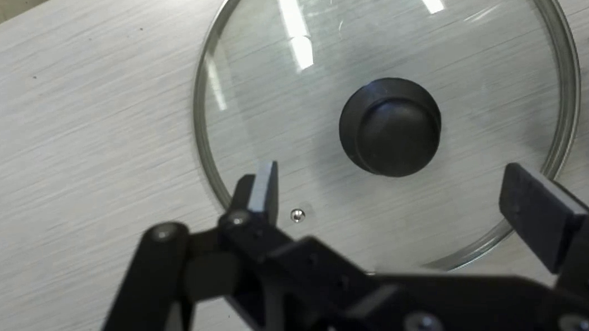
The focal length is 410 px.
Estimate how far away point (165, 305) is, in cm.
8.3
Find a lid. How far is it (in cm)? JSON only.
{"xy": [389, 105], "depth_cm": 21.8}
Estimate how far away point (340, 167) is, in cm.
28.1
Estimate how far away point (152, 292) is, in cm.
8.7
